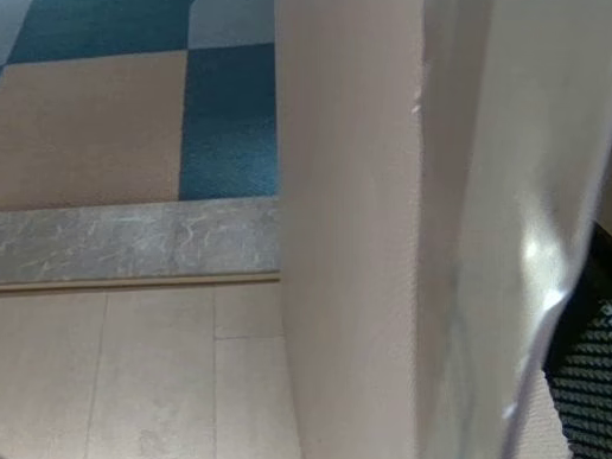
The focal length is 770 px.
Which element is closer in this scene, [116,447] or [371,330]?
[371,330]

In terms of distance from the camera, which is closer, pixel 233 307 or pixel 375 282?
pixel 375 282

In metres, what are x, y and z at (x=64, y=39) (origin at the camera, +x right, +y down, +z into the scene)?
(-0.717, -0.570, 2.208)

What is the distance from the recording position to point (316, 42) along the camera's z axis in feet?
2.196

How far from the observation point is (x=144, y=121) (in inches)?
72.84

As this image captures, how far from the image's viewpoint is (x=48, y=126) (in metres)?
1.838

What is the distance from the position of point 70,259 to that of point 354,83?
41.52 inches

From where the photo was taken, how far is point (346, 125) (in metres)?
0.555

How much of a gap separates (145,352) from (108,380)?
0.264 feet

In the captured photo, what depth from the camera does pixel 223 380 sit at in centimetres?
123.6

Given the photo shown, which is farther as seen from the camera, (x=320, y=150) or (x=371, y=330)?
(x=320, y=150)

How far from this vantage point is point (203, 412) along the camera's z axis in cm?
119.0

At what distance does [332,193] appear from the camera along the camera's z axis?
0.641m

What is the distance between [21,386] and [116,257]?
33.1 centimetres

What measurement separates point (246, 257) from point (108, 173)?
43.4 cm

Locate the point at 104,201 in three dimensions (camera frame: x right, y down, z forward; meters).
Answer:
(-0.429, -0.062, 1.599)

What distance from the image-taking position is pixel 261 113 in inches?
73.64
